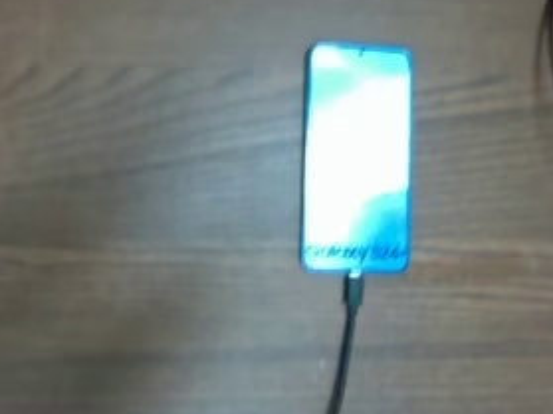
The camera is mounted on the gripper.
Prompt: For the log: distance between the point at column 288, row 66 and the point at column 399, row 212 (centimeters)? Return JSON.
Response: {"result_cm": 12.9}

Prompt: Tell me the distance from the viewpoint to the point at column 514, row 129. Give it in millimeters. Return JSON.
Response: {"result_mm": 478}

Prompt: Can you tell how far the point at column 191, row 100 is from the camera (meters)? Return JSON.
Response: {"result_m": 0.441}

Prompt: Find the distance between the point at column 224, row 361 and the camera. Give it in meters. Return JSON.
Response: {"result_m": 0.440}

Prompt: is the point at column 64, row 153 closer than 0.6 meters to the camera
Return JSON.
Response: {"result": true}

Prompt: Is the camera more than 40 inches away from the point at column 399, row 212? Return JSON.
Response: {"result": false}

